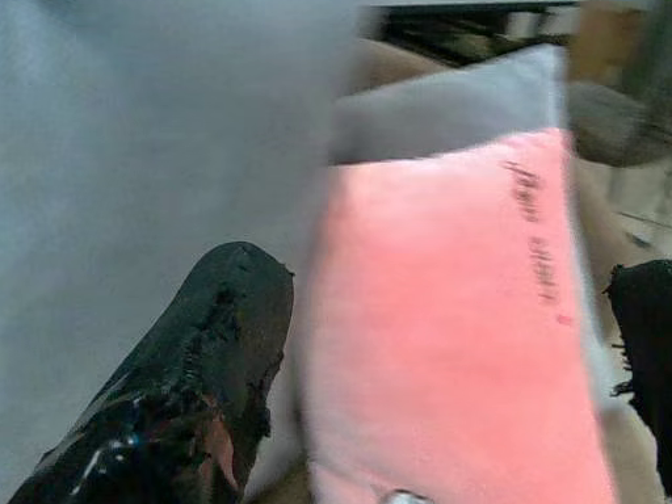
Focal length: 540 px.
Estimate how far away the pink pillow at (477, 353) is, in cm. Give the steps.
Physical size ≈ 23.5 cm
Edges: (307, 380), (582, 338)
Apparent size = √((582 − 307)² + (380 − 338)²) = 278 px
Distance = focal length × physical size ÷ apparent size = 540 × 23.5 ÷ 278 = 45.6 cm
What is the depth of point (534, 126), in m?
0.56
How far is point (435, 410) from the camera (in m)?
0.41
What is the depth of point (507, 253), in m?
0.44
